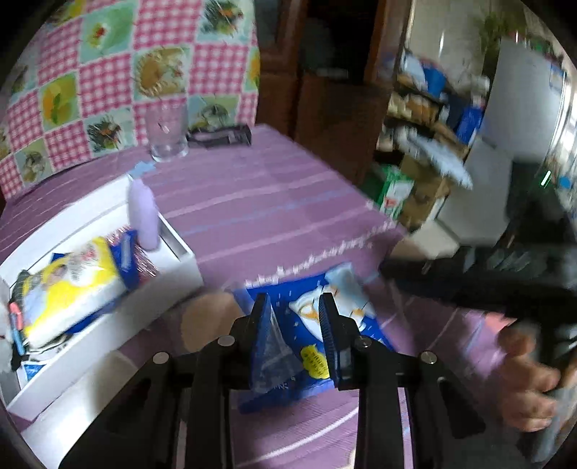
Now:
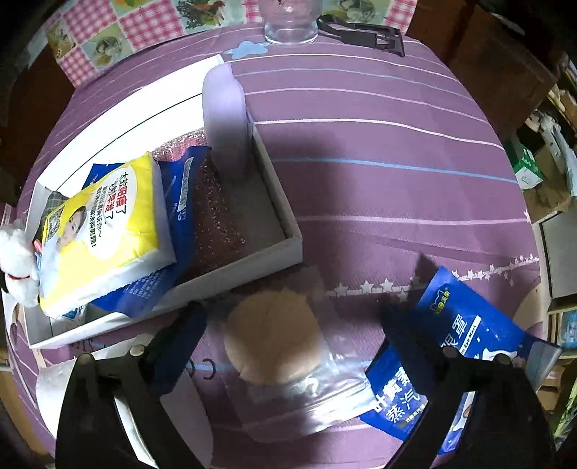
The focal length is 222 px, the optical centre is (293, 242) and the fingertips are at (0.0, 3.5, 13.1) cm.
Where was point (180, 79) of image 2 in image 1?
[104, 195]
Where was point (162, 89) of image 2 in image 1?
[92, 202]
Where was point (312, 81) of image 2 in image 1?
[189, 185]
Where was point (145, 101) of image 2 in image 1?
[81, 212]
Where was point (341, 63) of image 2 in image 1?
[207, 167]
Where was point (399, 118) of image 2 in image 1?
[251, 189]
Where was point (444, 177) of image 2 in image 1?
[287, 210]
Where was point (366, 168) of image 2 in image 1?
[231, 224]
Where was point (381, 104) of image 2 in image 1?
[238, 185]
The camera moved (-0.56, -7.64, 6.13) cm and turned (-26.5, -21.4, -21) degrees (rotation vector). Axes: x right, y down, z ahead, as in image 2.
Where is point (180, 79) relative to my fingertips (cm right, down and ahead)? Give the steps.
In image 1: (104, 195)
Lens distortion: too large to triangulate
Depth by eye ≈ 14.5 cm
Right of the camera ≈ -10.6 cm
Down from the camera ≈ -15.2 cm
Offset = (right, down, depth) − fingertips = (-10.6, -15.2, 14.5) − (0.0, 3.5, 13.1) = (-10.6, -18.7, 1.4) cm
Between the fingers? no
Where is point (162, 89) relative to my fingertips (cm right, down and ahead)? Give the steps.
In image 1: (92, 202)
Lens distortion: too large to triangulate
Depth by eye ≈ 14.4 cm
Right of the camera ≈ -12.4 cm
Down from the camera ≈ -14.4 cm
Offset = (right, down, depth) − fingertips = (-12.4, -14.4, 14.4) − (0.0, 3.5, 13.1) = (-12.4, -17.9, 1.3) cm
Between the fingers? no
